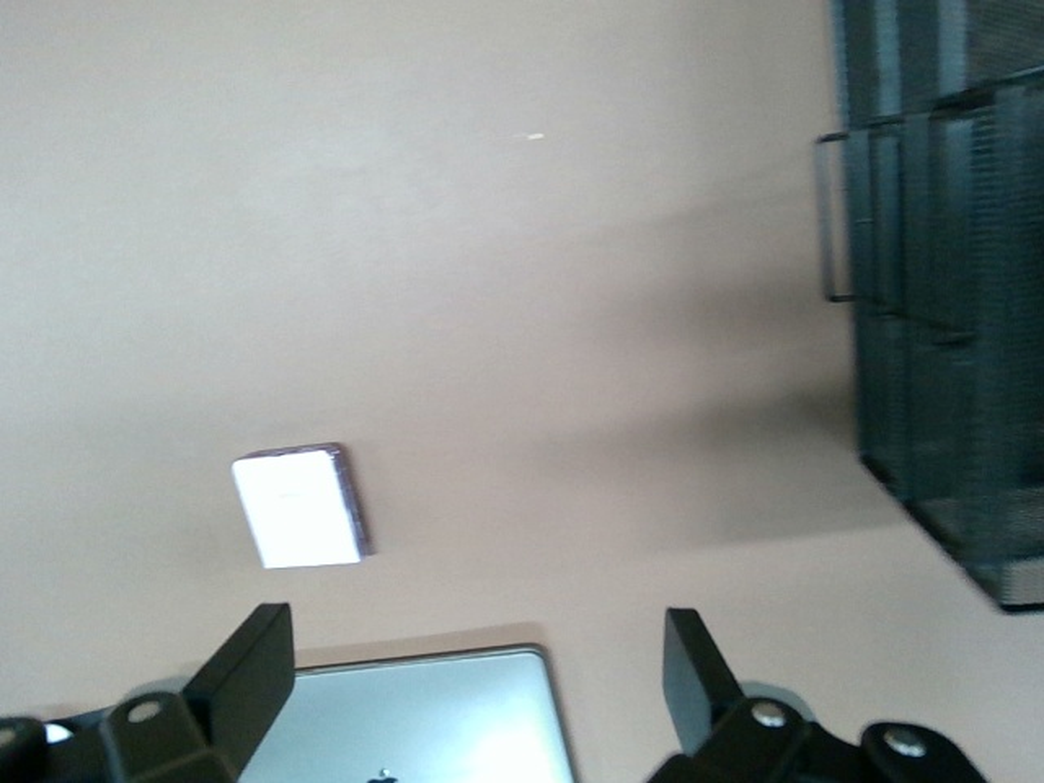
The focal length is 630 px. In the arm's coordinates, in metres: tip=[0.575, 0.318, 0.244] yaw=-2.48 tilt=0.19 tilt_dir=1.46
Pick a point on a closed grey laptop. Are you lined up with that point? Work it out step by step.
Closed grey laptop: at (410, 718)
Spot straight below the gripper: (556, 391)
Offset right in the picture ≈ -0.111 m
Offset up in the picture ≈ -0.260 m
Picture right, in the arm's axes = (cos(yaw), sin(yaw)) = (cos(-2.48), sin(-2.48)) = (-0.789, -0.614)
Picture up, in the arm's axes = (-sin(yaw), cos(yaw)) = (0.614, -0.789)
Move = offset right × picture right + offset up × picture up = -0.111 × (-0.789, -0.614) + (-0.260) × (0.614, -0.789) = (-0.072, 0.273) m
Target = tip + move = (0.575, 0.318) + (-0.072, 0.273) = (0.503, 0.591) m
Distance to move = √((-0.072)² + 0.273²) = 0.282 m
Lined up (within 0.02 m)? 0.282 ≥ 0.02, so no
